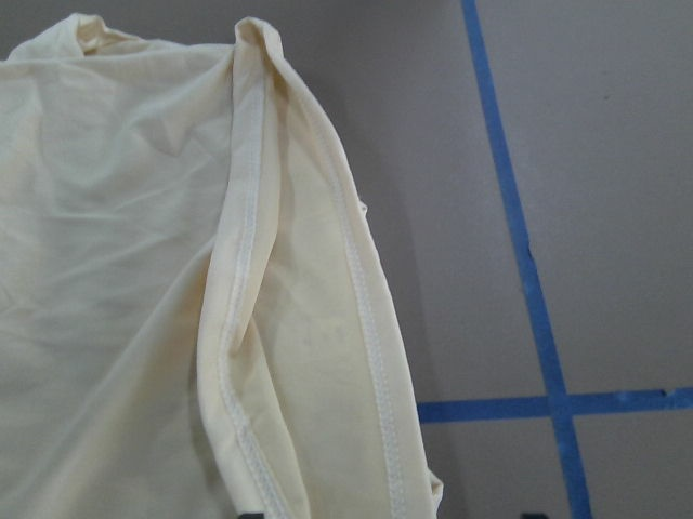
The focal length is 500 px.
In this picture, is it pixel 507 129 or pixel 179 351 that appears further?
pixel 507 129

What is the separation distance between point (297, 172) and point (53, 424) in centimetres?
18.4

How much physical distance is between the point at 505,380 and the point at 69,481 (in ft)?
0.706

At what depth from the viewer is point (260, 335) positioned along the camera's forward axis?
0.843 feet

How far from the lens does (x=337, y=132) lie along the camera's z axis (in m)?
0.311

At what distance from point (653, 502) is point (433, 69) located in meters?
0.269

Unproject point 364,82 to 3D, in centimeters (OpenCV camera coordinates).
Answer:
(1.1, -11.5, 32.7)

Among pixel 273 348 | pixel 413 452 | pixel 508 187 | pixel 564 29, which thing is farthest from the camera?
pixel 564 29

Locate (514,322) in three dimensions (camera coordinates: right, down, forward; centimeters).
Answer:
(8.7, 3.4, 26.0)

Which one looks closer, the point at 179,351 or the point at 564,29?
the point at 179,351

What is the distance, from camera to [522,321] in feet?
0.852

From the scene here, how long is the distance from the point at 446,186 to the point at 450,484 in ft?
0.526

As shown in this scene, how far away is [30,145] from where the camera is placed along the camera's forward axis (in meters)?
0.307

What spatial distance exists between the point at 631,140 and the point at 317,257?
0.202m

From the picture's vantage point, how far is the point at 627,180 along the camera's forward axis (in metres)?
0.290

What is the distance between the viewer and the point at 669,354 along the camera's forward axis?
9.82 inches

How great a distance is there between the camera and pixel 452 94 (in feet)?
1.051

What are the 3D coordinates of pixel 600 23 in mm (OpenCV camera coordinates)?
(172, -160, 340)

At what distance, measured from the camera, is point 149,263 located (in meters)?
0.283

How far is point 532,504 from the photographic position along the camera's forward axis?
223 mm

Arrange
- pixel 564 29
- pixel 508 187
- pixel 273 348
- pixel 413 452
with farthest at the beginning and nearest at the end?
pixel 564 29
pixel 508 187
pixel 273 348
pixel 413 452

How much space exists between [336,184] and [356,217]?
0.081 feet

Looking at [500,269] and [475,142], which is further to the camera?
[475,142]
